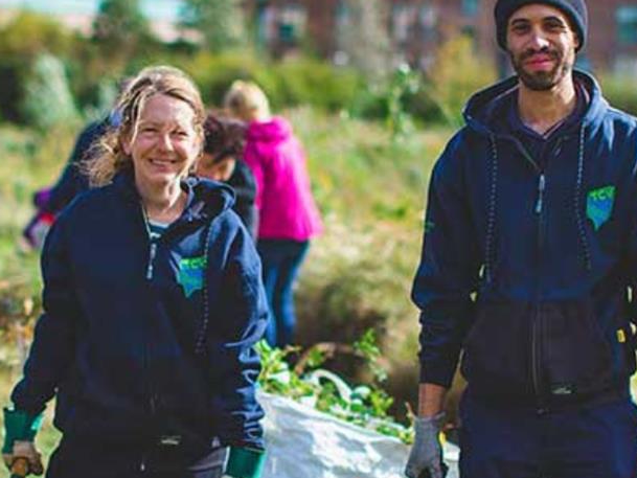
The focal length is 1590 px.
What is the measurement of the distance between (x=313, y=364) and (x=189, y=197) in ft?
5.84

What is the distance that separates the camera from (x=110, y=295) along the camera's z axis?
3894mm

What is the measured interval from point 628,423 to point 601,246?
1.40ft

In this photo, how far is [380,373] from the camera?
18.5 feet

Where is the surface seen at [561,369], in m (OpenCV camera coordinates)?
(0.57, 0.31, 3.74)

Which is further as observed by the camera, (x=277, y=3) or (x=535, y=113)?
(x=277, y=3)

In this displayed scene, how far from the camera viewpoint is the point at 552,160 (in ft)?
12.4

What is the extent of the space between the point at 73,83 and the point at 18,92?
261 centimetres

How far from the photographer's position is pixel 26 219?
52.5ft

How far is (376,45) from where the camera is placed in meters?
55.7

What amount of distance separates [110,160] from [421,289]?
890 mm

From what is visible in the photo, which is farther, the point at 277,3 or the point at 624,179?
the point at 277,3

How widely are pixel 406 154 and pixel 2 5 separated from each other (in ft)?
129

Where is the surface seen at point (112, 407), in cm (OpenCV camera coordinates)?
(-50, 41, 388)

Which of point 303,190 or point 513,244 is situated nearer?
point 513,244

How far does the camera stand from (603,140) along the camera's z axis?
378 cm

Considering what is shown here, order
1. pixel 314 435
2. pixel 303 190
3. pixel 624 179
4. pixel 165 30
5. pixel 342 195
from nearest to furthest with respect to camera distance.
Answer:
pixel 624 179, pixel 314 435, pixel 303 190, pixel 342 195, pixel 165 30

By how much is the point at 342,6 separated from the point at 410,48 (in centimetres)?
350

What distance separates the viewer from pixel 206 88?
3729 centimetres

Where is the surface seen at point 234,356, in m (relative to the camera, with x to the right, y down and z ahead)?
(-0.21, 0.29, 3.95)

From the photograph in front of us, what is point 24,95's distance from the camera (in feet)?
124

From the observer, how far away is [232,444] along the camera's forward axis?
3.96 m

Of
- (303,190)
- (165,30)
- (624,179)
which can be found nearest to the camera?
(624,179)
